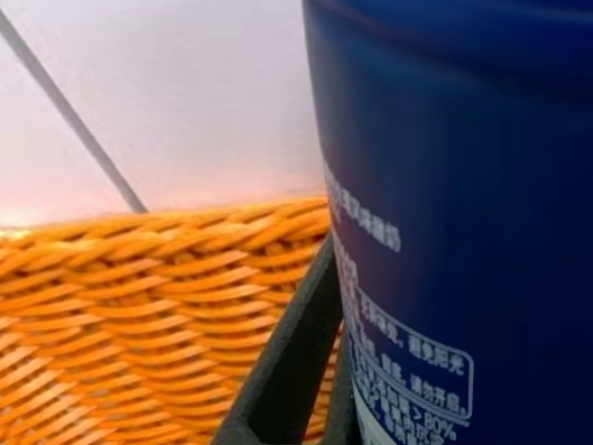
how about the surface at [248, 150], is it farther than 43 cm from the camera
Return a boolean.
False

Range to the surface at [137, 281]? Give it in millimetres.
Roughly 208 mm

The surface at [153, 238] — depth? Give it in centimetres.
Roughly 19.9 cm

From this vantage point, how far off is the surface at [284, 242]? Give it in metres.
Roughly 0.191 m

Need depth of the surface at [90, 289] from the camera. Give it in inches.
Roughly 8.3 in

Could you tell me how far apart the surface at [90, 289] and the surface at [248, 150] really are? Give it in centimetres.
Roughly 5.6 cm

